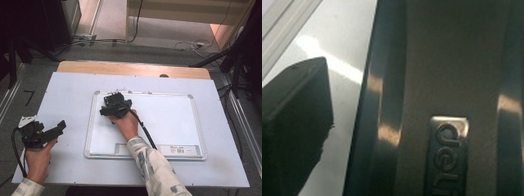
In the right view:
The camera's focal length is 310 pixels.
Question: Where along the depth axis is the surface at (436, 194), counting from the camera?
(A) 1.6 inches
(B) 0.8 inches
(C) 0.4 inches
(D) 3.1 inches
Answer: (D) 3.1 inches

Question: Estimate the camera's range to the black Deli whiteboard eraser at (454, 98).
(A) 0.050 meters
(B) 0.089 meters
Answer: (B) 0.089 meters

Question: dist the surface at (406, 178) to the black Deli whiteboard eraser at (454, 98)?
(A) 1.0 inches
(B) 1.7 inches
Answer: (A) 1.0 inches

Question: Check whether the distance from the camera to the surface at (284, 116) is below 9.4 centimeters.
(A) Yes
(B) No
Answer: (A) Yes

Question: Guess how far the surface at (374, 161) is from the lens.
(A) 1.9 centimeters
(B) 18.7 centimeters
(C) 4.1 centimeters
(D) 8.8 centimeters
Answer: (D) 8.8 centimeters

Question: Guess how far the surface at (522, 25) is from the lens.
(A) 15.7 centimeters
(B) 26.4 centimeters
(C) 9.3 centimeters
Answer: (C) 9.3 centimeters

